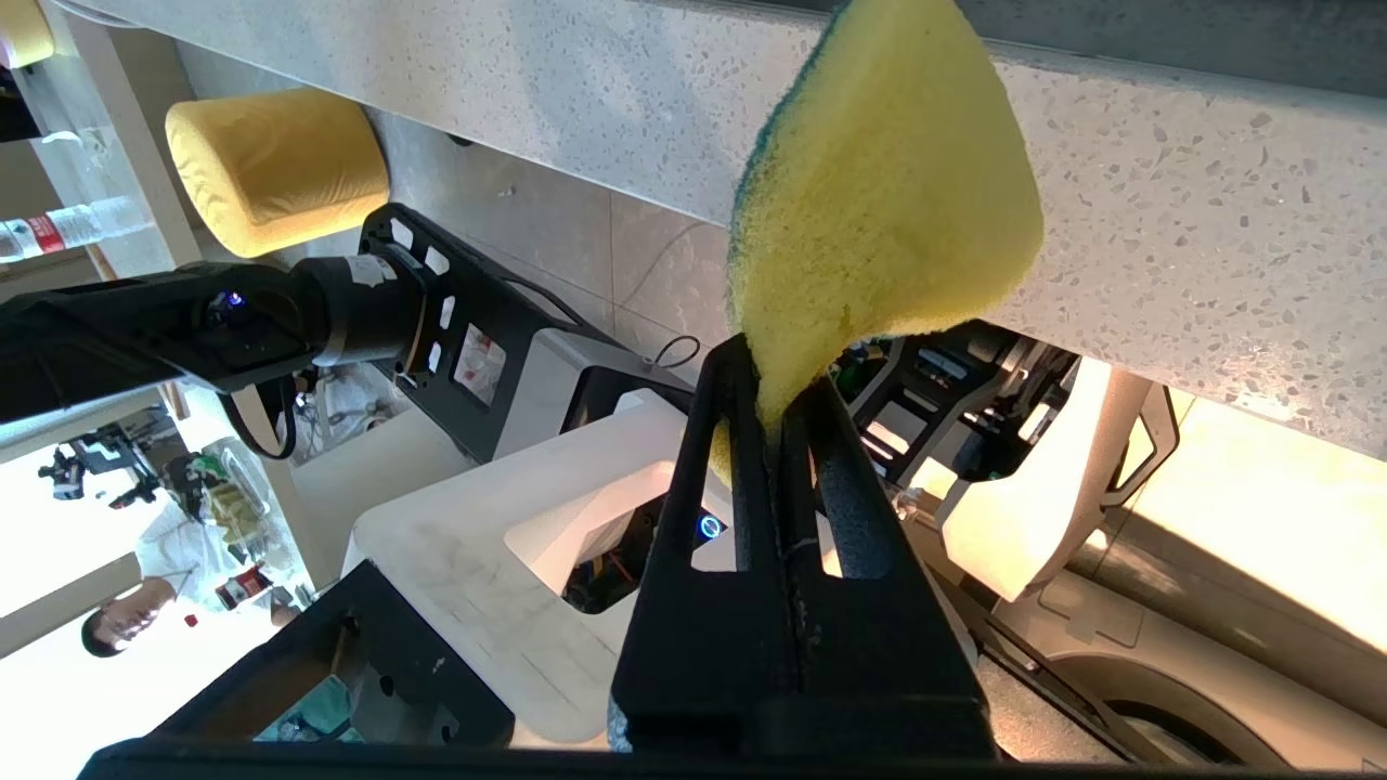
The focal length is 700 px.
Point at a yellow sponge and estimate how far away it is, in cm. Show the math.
Location: (276, 153)
Edges: (260, 95), (301, 242)
Size in the image = √((301 − 260)² + (242 − 95)²) = 153 px
True size ≈ 40.4 cm
Distance = focal length × true size ÷ size in the image = 700 × 40.4 ÷ 153 = 184.8 cm
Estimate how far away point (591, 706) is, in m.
0.259
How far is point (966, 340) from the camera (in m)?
0.982
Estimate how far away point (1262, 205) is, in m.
0.216
